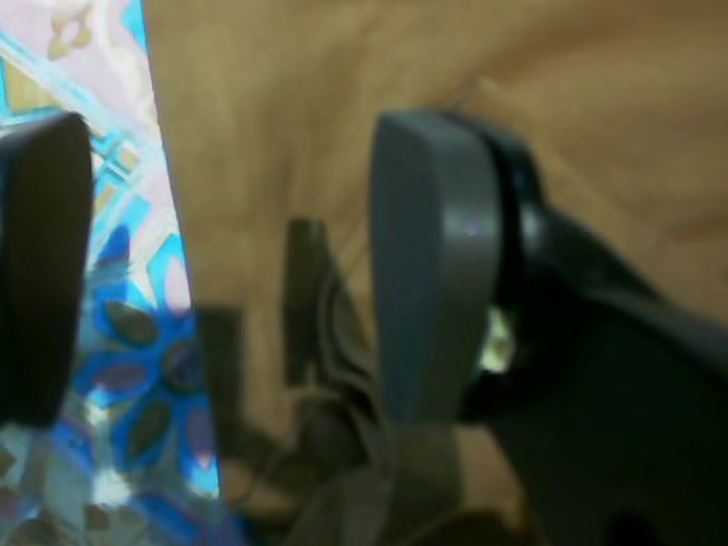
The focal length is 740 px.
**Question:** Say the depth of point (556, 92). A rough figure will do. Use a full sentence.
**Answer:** The depth at point (556, 92) is 23 centimetres.

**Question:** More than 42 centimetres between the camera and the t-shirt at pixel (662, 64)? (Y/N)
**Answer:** N.

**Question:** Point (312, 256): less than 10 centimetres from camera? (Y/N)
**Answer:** N.

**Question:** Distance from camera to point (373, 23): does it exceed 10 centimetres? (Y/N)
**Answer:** Y.

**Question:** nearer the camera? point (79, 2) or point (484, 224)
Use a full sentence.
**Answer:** Checking point (79, 2) against point (484, 224), the one with less depth is point (484, 224).

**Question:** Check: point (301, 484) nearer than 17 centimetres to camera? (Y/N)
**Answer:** N.

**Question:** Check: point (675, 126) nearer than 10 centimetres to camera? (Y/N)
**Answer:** N.

